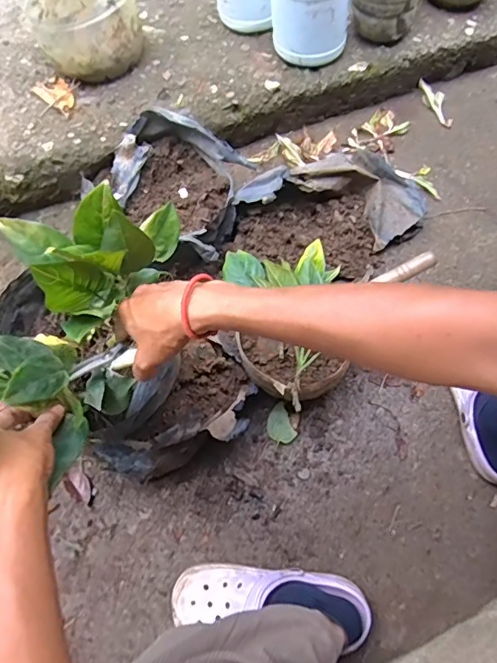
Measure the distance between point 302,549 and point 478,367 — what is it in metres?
0.509

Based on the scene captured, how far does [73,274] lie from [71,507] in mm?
472

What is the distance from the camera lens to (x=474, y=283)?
85.0 centimetres

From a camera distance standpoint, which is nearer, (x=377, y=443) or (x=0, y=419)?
(x=0, y=419)

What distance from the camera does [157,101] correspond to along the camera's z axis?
916 mm

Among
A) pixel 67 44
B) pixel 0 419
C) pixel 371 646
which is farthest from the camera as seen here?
pixel 67 44

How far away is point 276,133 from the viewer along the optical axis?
971 mm

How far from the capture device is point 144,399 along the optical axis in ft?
1.867

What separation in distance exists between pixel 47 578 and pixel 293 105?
0.891m

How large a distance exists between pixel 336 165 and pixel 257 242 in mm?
198

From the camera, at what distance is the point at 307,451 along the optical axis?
2.522 feet

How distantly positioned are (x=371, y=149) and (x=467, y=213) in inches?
9.64

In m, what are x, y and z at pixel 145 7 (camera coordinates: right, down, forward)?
(-0.238, -0.748, 1.036)

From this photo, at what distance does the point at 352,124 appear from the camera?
0.993 m

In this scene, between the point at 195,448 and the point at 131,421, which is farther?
the point at 195,448

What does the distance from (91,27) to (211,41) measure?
0.881ft

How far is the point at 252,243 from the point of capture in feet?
2.791

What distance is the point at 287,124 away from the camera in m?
0.977

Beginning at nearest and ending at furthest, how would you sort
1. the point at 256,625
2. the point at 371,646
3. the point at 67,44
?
the point at 256,625
the point at 371,646
the point at 67,44

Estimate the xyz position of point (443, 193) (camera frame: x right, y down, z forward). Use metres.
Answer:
(0.406, -0.287, 0.933)

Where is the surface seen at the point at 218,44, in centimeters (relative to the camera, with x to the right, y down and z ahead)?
(-6.6, -63.0, 98.1)

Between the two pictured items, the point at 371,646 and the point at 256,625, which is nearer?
the point at 256,625

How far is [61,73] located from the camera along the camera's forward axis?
927 millimetres
